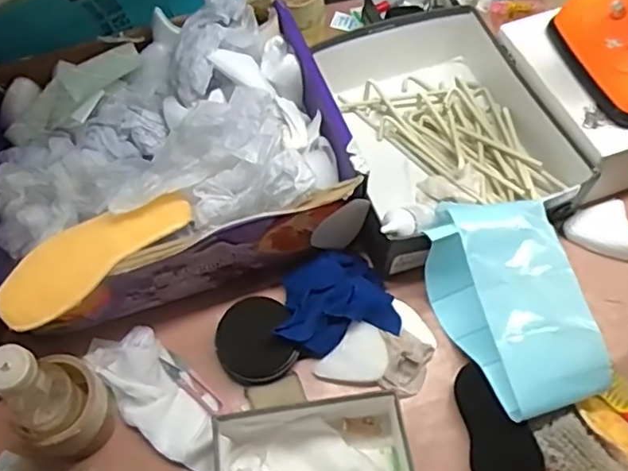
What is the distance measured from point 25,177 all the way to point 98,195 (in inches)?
3.05

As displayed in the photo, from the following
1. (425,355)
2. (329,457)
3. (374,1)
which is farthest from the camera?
(374,1)

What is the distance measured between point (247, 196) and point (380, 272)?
0.20 meters

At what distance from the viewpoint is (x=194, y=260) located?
2.105 feet

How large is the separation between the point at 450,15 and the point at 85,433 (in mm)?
692

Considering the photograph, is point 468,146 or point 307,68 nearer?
point 307,68

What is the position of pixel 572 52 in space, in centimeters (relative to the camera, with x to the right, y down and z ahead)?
(30.1, -21.5, 74.0)

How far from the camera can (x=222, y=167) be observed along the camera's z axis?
0.65m

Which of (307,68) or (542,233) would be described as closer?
(542,233)

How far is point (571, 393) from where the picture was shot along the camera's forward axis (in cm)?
61.7

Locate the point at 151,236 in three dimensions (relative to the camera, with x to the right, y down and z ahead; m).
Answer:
(-0.167, 0.001, 0.628)

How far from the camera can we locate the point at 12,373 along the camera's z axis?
498 millimetres

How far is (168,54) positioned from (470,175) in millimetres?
396

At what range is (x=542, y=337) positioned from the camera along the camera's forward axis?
62.8 cm

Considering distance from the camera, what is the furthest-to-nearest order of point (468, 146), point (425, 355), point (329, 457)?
point (468, 146), point (425, 355), point (329, 457)

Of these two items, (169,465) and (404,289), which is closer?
(169,465)

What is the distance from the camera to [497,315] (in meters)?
0.64

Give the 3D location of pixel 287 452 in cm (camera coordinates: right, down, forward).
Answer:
(-2.7, 21.5, 62.1)

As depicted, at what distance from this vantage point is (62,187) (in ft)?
2.02

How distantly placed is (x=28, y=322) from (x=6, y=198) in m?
0.13

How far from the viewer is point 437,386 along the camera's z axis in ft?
2.22

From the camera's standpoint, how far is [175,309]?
729mm

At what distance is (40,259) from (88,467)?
0.22m
